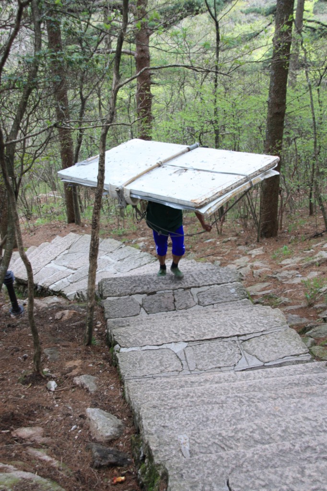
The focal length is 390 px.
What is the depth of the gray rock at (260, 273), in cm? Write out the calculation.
Edge pixels: (252, 274), (270, 270)
True span ~ 27.9 cm
Span in pixels = sqrt((270 - 252)**2 + (274 - 270)**2) = 18 px
Distance from the camera = focal length * true span / span in pixels = 390 * 27.9 / 18 = 604.5 cm
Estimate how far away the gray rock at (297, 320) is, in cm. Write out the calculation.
Edge pixels: (285, 317), (309, 321)
True span ~ 25.9 cm
Span in pixels = sqrt((309 - 285)**2 + (321 - 317)**2) = 24 px
Distance from the camera = focal length * true span / span in pixels = 390 * 25.9 / 24 = 420.9 cm
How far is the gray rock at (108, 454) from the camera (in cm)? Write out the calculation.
Edge pixels: (86, 447), (131, 462)
True span ~ 29.2 cm
Span in pixels = sqrt((131 - 86)**2 + (462 - 447)**2) = 47 px
Distance from the camera = focal length * true span / span in pixels = 390 * 29.2 / 47 = 242.3 cm
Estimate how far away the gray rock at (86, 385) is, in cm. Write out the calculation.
Edge pixels: (74, 377), (97, 390)
True span ~ 21.7 cm
Span in pixels = sqrt((97 - 74)**2 + (390 - 377)**2) = 26 px
Distance from the camera = focal length * true span / span in pixels = 390 * 21.7 / 26 = 325.5 cm
